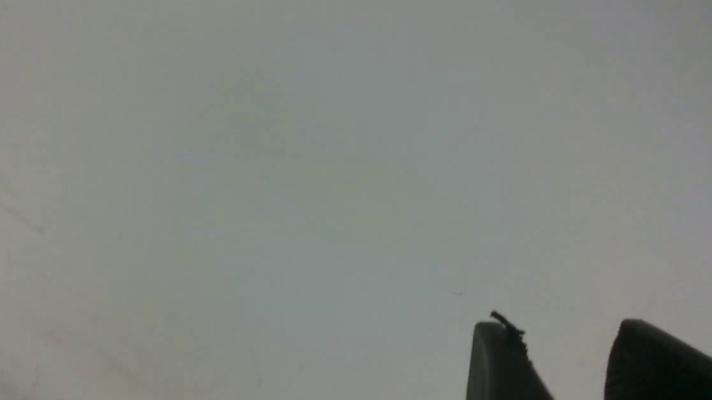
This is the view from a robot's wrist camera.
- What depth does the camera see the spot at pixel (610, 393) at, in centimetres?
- About 11.6 centimetres.
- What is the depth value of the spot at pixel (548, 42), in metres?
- The camera is 0.703 metres from the spot at pixel (548, 42).
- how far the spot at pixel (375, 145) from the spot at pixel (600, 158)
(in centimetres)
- I get 28.4 centimetres.
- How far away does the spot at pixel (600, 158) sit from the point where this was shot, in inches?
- Somewhere near 28.7 inches.
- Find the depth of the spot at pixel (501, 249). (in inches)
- I'd estimate 28.5 inches.
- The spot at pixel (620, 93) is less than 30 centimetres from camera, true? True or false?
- False
